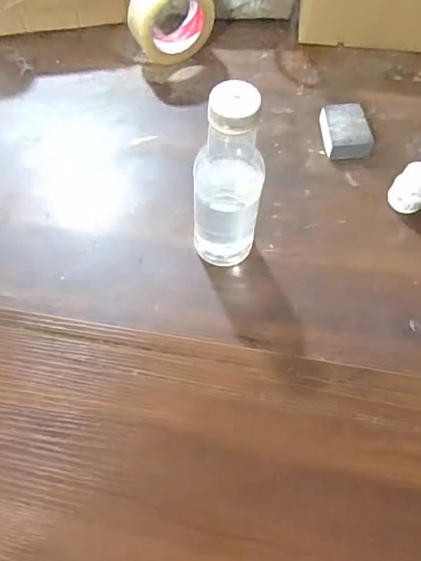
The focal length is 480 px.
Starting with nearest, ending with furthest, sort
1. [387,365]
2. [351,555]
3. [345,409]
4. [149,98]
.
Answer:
[351,555]
[345,409]
[387,365]
[149,98]

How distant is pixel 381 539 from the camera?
15.12 inches

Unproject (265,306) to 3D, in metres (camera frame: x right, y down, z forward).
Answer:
(0.057, 0.027, 0.502)

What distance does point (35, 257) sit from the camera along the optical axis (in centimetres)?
52.1

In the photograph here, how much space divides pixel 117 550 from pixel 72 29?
0.651 meters

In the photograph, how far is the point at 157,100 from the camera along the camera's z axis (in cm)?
62.4

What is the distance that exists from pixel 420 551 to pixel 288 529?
10.2 centimetres

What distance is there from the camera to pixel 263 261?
532mm

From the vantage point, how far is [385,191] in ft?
1.874

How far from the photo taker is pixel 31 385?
1.429 feet

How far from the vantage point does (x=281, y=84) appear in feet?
2.118

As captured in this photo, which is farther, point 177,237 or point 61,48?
point 61,48

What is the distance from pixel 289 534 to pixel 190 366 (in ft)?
0.525

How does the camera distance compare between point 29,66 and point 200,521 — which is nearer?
point 200,521

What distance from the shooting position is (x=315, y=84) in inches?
25.56

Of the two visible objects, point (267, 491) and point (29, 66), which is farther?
point (29, 66)

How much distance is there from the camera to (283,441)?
16.19 inches

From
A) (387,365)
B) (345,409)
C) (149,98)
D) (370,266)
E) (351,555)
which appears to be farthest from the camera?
(149,98)

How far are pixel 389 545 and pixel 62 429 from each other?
28.1cm

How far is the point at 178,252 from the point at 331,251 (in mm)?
171

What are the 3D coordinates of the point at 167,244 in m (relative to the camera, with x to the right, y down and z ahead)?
(-0.048, -0.041, 0.535)

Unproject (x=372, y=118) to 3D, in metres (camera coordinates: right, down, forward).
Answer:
(0.210, -0.210, 0.624)

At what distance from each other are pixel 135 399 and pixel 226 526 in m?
0.128
